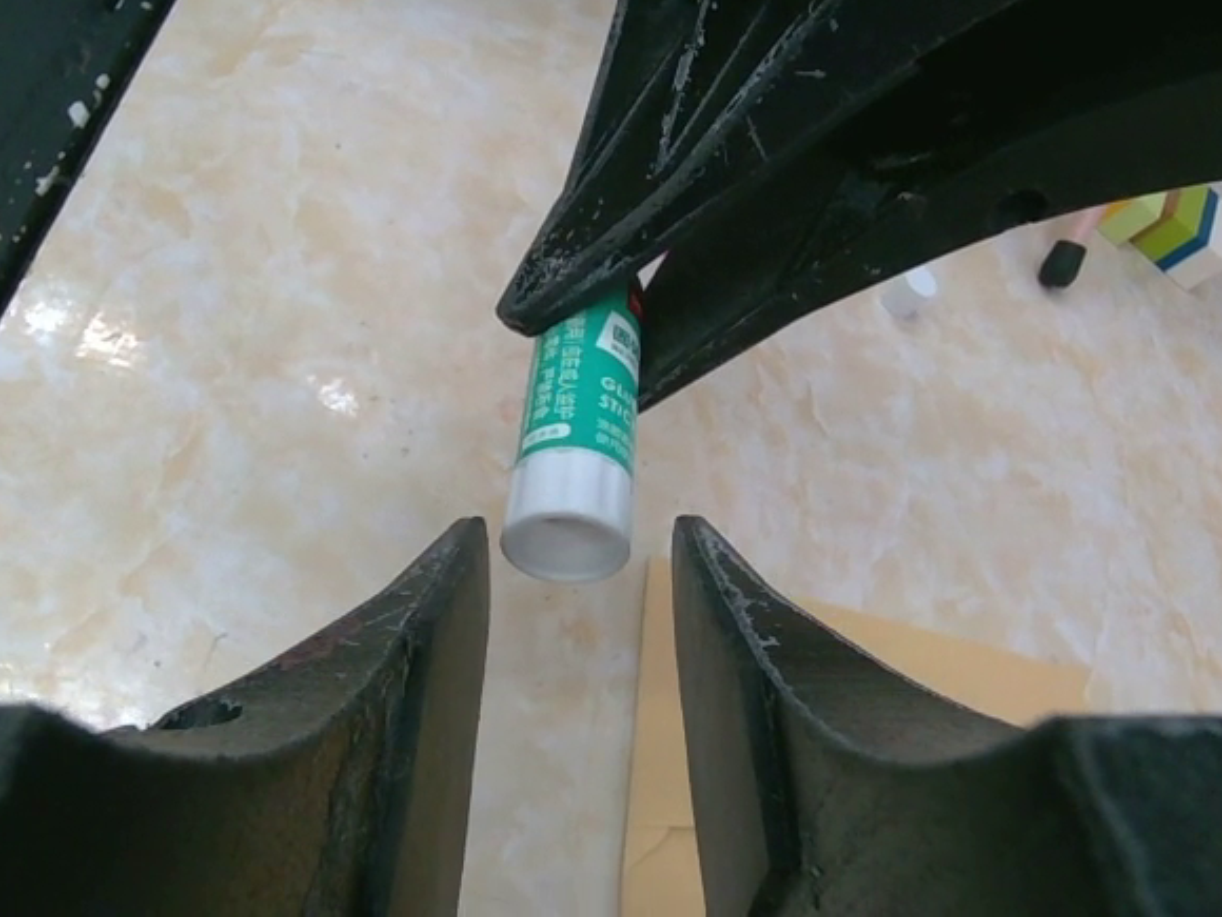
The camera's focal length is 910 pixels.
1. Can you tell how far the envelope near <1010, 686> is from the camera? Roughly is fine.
391 millimetres
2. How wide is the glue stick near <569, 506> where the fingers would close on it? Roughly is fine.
17 millimetres
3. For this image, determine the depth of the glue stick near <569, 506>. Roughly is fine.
130 millimetres
